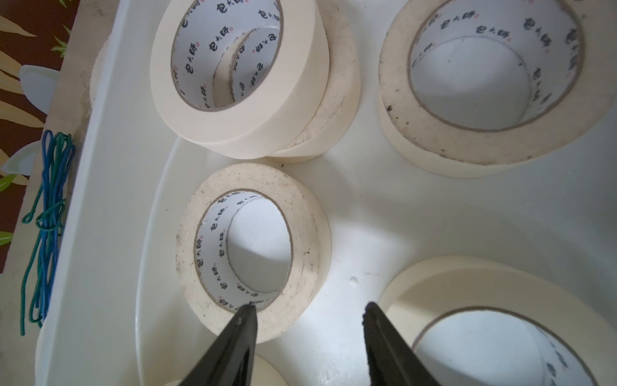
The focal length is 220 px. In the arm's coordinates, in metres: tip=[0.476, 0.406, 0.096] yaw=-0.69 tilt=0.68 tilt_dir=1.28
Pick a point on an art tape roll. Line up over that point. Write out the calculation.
Art tape roll: at (217, 292)
Going straight down, the gripper lands at: (337, 279)
Error right in the picture: about -0.085 m
Error up in the picture: about -0.010 m
Picture right, in the arm's axes = (cos(yaw), sin(yaw)) = (cos(-0.69), sin(-0.69)) = (0.771, -0.637)
Picture up, in the arm's axes = (-sin(yaw), cos(yaw)) = (0.637, 0.771)
Move = error right * picture right + error up * picture up = -0.085 * (0.771, -0.637) + (-0.010) * (0.637, 0.771) = (-0.072, 0.046) m
Target = tip + move = (0.476, 0.406) + (-0.072, 0.046) = (0.404, 0.452) m
Length of the move = sqrt((-0.072)^2 + 0.046^2) = 0.085 m
Lined up to begin with (within 0.02 m)? 0.085 >= 0.02, so no
